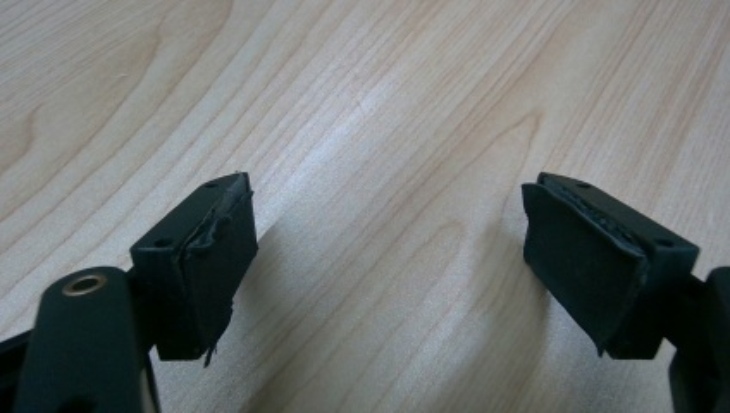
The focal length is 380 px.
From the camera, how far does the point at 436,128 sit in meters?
0.120

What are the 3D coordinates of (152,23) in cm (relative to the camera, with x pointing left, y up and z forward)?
(8.0, 7.0, 14.0)

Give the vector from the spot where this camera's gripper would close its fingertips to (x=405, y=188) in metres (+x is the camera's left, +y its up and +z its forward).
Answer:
(-0.002, 0.007, 0.000)

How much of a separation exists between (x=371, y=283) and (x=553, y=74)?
0.318ft

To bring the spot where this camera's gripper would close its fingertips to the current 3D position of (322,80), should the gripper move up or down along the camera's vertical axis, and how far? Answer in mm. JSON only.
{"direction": "up", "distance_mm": 46}

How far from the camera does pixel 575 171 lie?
114 mm

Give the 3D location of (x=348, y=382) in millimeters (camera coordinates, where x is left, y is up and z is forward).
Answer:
(4, -42, 89)

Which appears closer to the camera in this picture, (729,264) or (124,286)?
(124,286)

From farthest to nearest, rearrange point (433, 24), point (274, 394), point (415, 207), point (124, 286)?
point (433, 24)
point (415, 207)
point (274, 394)
point (124, 286)

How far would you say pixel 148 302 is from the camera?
62 mm

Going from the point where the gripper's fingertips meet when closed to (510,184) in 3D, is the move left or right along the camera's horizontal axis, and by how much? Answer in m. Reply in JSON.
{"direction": "right", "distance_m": 0.034}

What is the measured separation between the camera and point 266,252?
103 millimetres

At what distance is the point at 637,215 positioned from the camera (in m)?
0.070

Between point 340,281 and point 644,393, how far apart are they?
0.078 metres

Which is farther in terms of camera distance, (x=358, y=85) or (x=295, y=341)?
(x=358, y=85)

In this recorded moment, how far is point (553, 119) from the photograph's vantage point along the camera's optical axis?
0.399 ft

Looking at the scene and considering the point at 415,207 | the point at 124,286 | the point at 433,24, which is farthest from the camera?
the point at 433,24

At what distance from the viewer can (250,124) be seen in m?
0.121

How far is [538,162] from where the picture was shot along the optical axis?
0.115 metres

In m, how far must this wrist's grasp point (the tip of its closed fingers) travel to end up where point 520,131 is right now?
0.049

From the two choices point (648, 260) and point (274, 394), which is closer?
point (648, 260)

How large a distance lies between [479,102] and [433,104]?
1.6 cm

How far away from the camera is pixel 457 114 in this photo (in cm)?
12.2

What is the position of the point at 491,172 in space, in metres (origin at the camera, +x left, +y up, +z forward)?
(-0.038, 0.010, 0.113)

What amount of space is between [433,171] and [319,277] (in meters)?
0.046

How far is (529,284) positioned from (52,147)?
0.490 feet

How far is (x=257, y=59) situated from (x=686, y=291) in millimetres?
134
